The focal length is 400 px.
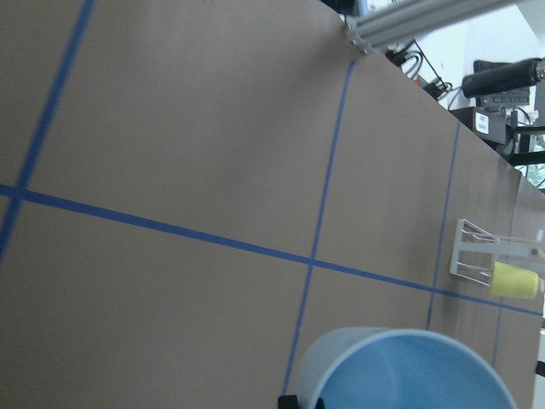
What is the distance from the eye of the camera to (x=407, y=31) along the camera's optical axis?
600mm

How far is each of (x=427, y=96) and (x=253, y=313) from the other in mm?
595

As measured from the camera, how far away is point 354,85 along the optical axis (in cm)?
67.5

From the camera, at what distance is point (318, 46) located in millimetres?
618

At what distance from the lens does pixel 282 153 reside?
1.872ft

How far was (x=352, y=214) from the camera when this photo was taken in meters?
0.676

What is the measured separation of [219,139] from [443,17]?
36.2cm

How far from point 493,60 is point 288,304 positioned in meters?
1.191

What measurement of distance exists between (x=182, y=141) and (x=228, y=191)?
0.087m

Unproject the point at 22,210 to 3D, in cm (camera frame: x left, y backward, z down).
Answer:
(23.1, -36.4, 0.3)

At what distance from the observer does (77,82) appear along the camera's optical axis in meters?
0.394

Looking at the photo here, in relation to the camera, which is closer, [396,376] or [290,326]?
[396,376]

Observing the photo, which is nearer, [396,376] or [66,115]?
[396,376]

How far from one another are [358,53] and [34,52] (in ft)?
1.627

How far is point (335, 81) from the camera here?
2.113ft

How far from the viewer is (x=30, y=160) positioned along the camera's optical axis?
0.368m

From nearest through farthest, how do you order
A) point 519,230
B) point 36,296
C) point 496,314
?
point 36,296
point 496,314
point 519,230

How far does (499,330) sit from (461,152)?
1.775 ft

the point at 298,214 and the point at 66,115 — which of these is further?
the point at 298,214

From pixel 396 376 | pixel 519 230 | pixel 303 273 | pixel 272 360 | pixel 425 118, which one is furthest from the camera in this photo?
pixel 519 230

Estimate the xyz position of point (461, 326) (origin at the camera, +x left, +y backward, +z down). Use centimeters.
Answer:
(-45.6, -95.5, 29.0)

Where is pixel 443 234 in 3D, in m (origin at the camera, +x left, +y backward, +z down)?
(-0.381, -0.886, 0.062)

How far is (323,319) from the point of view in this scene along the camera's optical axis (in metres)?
0.631
